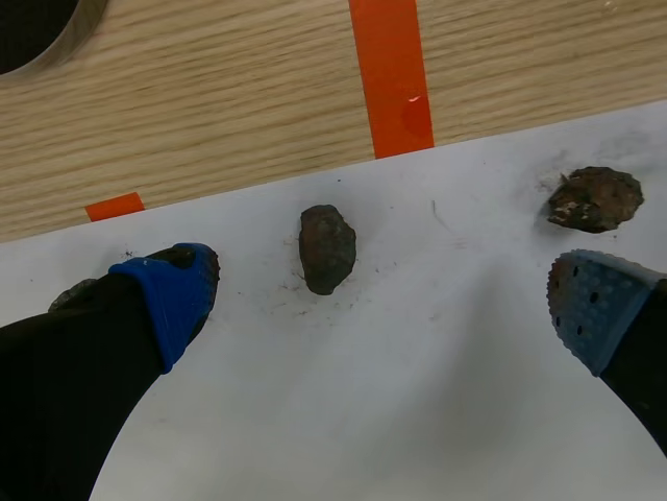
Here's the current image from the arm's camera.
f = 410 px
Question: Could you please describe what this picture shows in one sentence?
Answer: Two gripper fingers with blue tips reach over a white sheet with dark, rock-like lumps on it, beside a wood-grain surface marked with strips of tape.

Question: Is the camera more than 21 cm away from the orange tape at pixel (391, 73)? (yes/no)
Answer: no

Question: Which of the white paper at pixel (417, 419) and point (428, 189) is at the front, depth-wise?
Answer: point (428, 189)

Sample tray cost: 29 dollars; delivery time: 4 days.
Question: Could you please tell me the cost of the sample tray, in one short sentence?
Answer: The sample tray costs 29 dollars.

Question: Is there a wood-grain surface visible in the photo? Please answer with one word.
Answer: Yes

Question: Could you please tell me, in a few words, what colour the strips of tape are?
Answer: Bright orange-red

